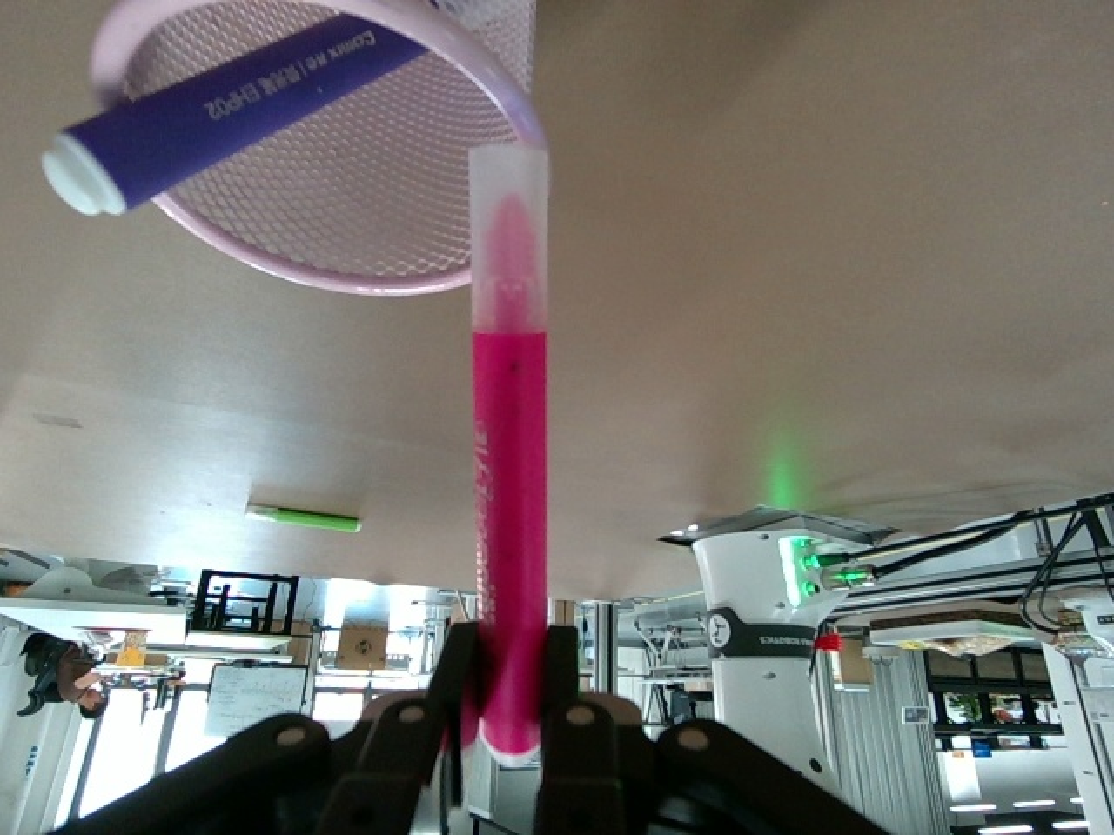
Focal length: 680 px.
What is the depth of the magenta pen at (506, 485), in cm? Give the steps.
Actual span ≈ 12.5 cm
Edge pixels: (503, 761), (511, 143)
Span in pixels = √((511 − 503)² + (761 − 143)²) = 618 px
Depth = focal length × actual span / span in pixels = 680 × 12.5 / 618 = 13.8 cm
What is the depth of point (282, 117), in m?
0.143
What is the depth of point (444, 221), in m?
0.188
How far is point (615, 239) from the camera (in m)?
0.312
